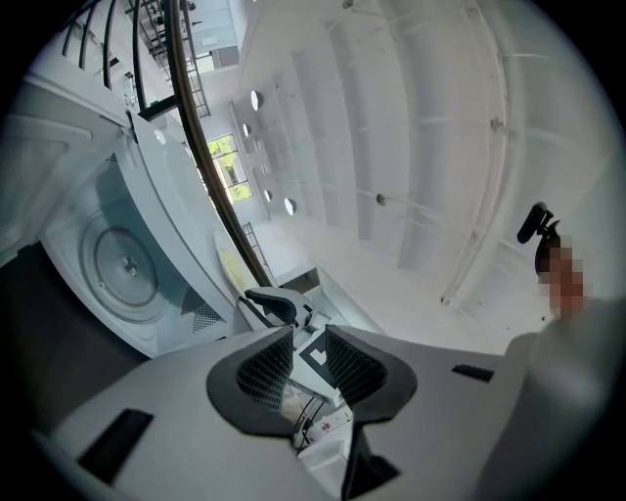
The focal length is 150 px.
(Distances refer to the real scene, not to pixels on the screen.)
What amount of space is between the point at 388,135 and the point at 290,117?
3.337 metres

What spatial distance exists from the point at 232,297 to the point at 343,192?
414.0 cm

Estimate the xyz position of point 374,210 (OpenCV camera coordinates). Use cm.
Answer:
(143.4, -98.8, 325.7)

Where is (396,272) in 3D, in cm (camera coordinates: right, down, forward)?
(199.4, 46.4, 324.8)

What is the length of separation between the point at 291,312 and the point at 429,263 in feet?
10.633

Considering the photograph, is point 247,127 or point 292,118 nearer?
point 292,118

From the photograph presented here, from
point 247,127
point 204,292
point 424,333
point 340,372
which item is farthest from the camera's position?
point 247,127

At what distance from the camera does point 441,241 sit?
2.106 meters

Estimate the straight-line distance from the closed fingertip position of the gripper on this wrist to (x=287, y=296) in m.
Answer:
0.130

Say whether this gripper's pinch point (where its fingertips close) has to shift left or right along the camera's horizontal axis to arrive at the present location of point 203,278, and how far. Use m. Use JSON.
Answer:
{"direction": "left", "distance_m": 0.161}

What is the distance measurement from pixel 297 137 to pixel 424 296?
5.539 m

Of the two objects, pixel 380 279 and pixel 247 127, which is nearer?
pixel 380 279

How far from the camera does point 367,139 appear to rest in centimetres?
254.7

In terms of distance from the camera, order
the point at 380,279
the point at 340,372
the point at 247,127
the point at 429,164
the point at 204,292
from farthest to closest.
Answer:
1. the point at 247,127
2. the point at 380,279
3. the point at 429,164
4. the point at 204,292
5. the point at 340,372

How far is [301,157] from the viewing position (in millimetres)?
4378

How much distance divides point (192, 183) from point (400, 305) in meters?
3.492

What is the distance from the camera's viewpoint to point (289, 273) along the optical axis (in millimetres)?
4466

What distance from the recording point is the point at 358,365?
0.229 feet

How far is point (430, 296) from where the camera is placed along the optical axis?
2544mm

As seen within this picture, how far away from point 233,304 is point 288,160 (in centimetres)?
589.2

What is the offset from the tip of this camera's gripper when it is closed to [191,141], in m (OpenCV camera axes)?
(-0.541, -0.545, 0.339)

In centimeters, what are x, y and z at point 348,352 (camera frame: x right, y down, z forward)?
(2.2, 6.0, 7.8)

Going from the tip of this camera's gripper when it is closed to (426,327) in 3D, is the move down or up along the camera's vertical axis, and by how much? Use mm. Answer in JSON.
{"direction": "down", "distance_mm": 1370}

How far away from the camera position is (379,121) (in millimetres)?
2102

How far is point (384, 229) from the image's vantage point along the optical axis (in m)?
3.217

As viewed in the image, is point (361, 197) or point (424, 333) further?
point (361, 197)

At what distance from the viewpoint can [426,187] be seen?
1.988 m
